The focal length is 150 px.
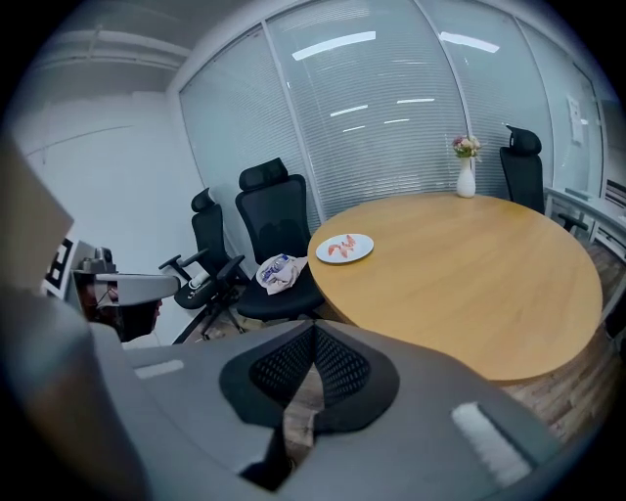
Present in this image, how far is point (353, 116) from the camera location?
2.217ft

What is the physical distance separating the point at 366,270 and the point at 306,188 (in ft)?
2.754

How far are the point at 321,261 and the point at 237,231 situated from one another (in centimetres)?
129.2

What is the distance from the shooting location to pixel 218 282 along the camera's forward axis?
1.062 metres

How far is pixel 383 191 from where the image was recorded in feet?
2.767

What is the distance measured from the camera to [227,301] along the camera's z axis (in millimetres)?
1218

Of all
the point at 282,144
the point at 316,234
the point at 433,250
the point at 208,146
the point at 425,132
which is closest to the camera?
the point at 433,250

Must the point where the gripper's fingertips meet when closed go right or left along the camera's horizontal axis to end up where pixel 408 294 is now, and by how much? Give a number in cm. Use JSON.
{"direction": "right", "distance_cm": 15.6}

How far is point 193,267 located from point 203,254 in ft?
1.973

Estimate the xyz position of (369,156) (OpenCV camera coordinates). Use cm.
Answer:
(32.4, -54.9, 76.9)

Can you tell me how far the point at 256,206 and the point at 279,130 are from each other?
54.9 cm

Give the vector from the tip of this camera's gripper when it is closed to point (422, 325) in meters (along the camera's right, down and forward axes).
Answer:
(0.148, 0.049, 0.050)

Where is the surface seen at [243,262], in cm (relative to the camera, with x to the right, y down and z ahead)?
(-81.1, 16.7, 156.3)

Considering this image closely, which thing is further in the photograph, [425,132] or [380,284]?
[425,132]

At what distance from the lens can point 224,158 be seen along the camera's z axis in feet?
3.311

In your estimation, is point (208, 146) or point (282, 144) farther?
point (208, 146)

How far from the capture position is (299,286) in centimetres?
75.7

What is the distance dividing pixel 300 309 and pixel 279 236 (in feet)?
1.731

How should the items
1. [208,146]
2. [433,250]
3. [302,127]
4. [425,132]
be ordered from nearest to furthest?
1. [433,250]
2. [425,132]
3. [302,127]
4. [208,146]

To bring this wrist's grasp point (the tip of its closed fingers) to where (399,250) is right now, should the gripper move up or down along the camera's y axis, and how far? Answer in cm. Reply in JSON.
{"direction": "up", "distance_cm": 4.6}

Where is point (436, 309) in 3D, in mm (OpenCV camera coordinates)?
(173, 88, 165)

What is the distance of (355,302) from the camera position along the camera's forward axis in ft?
0.736

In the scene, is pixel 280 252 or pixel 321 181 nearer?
pixel 321 181

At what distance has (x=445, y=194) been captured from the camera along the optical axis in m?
0.636

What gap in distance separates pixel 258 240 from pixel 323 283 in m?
0.840

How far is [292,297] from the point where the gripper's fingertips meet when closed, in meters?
0.627

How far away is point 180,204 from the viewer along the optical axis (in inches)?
42.43
